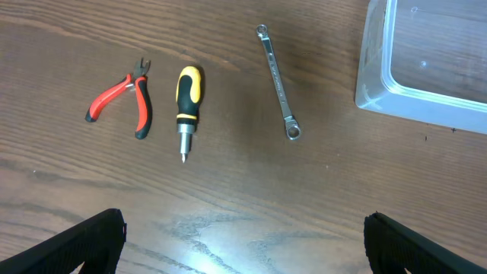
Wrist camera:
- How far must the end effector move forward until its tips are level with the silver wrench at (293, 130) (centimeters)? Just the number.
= 22.0
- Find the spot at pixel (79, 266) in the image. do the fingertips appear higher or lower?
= higher
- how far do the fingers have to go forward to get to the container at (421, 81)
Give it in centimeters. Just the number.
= 25.8
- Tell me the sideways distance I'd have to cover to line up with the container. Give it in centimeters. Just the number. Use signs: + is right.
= 23.7
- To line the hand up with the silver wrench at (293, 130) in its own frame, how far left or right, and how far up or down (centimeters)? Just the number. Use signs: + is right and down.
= [6.2, 6.0]
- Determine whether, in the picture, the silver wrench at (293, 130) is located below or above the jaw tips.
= above
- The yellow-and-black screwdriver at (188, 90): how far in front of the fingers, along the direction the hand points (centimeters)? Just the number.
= 22.6
